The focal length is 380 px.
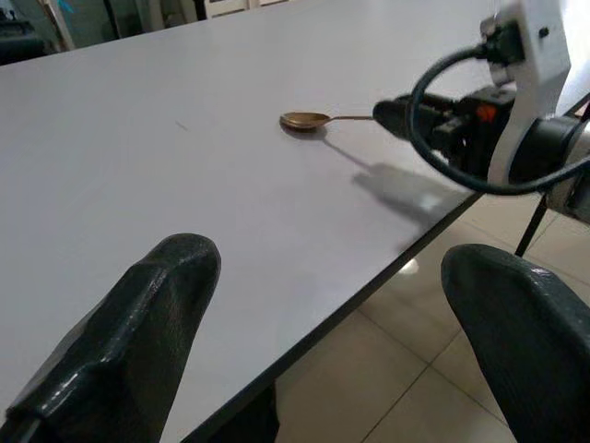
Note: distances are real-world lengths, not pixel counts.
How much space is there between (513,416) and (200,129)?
1.139 feet

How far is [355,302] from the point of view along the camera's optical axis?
0.217m

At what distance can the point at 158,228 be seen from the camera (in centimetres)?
25.3

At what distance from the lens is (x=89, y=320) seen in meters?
0.062

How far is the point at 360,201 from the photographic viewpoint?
275 mm

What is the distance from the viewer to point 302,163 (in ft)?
1.034

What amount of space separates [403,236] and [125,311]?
0.683ft

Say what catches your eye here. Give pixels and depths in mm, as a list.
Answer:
- spoon (318, 120): 370 mm

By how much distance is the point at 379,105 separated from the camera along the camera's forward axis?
1.003ft

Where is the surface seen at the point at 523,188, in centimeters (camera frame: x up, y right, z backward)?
(1.8, 11.7, -19.5)

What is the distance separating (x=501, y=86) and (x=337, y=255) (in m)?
0.145

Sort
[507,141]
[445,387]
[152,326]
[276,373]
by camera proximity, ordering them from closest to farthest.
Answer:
[152,326]
[276,373]
[507,141]
[445,387]

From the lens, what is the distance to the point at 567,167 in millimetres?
197

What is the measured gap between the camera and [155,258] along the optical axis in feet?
0.256

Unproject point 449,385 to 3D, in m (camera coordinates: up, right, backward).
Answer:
(-0.363, 0.336, -0.831)

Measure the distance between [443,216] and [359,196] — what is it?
0.061m

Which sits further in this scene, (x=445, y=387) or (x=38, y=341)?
(x=445, y=387)

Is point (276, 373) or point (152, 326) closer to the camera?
point (152, 326)
